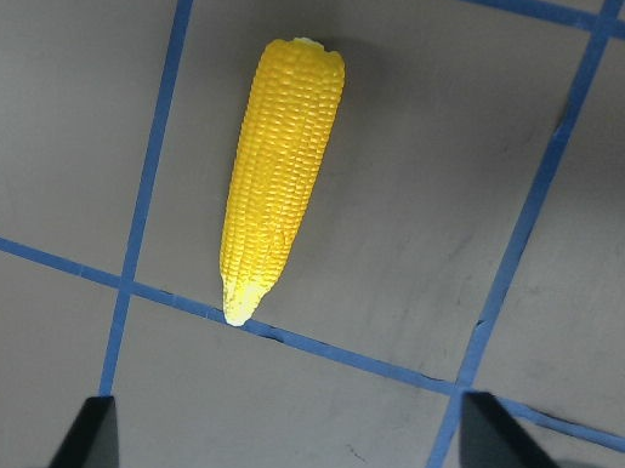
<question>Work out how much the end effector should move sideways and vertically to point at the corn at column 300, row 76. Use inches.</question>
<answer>right by 0.8 inches, up by 4.4 inches</answer>
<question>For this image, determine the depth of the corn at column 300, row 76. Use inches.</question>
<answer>approximately 12.0 inches</answer>
